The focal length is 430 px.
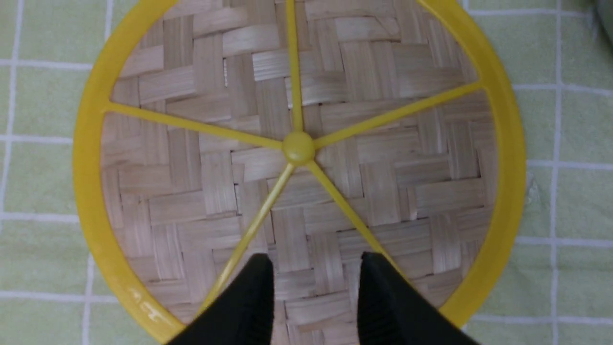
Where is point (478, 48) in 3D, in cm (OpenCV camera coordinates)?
(8.7, -6.6, 22.2)

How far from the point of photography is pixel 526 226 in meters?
0.23

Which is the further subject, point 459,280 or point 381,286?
point 459,280

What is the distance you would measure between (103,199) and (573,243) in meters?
0.24

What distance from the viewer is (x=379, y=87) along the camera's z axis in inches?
8.27

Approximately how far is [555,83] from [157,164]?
209mm

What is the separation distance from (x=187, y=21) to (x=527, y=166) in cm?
19.4

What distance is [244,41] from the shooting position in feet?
0.70

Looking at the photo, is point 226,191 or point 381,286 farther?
point 226,191

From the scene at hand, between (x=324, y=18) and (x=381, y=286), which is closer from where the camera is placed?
(x=381, y=286)

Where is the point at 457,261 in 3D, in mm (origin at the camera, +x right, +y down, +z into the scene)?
(72, 40, 209)

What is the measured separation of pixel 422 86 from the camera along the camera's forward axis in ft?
0.70

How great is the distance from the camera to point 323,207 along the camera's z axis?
7.85 inches

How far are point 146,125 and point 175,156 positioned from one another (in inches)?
0.89

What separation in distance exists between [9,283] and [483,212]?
24.3 centimetres

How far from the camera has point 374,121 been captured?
0.662 ft

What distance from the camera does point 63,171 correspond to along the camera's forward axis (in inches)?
8.93

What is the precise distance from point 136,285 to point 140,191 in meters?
0.04

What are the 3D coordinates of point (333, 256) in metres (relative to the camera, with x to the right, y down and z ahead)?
(0.011, 0.037, 0.201)

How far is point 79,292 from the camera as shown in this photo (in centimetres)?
22.4

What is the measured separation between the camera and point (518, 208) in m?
0.21
